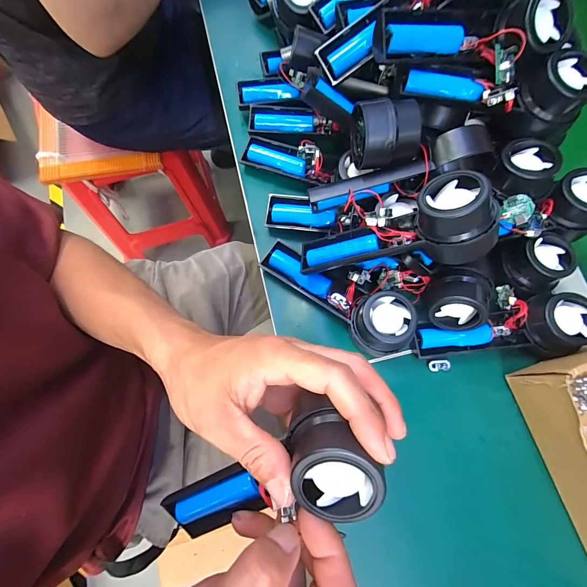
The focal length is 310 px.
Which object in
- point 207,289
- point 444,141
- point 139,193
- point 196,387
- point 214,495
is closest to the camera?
point 196,387

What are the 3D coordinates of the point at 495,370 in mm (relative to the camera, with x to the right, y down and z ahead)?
(204, 77, 314)

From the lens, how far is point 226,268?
0.52 metres

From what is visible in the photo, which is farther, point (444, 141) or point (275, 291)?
point (275, 291)

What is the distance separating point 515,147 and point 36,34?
605 millimetres

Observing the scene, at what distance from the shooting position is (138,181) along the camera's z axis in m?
1.05

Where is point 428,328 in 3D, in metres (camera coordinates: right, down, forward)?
(0.133, 0.034, 0.308)

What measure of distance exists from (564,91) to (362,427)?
316 millimetres

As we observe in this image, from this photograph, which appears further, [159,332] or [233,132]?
[233,132]

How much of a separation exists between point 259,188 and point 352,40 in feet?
0.53

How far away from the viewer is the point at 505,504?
0.28m

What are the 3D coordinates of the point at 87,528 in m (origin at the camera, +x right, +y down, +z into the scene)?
(-0.223, 0.254, 0.338)

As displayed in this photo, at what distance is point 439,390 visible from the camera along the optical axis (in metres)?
0.31

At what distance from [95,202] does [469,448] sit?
2.792 ft

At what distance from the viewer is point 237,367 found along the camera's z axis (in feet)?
0.60

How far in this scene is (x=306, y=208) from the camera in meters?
0.33

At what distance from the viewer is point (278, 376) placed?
17.8 centimetres

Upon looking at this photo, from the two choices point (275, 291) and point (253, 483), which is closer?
point (253, 483)

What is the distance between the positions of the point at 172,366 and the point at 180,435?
239mm

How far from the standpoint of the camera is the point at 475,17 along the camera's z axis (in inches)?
10.36

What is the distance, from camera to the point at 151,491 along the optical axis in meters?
0.37

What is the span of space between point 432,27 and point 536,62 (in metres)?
0.09

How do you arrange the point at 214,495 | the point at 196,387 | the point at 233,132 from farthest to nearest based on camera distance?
the point at 233,132 → the point at 214,495 → the point at 196,387
